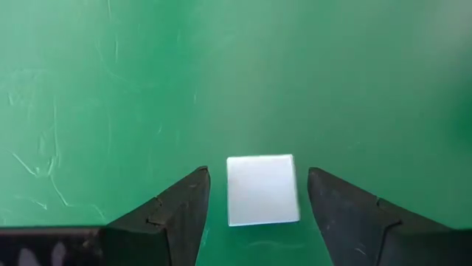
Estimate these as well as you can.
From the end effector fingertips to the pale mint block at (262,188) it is 0.6cm.
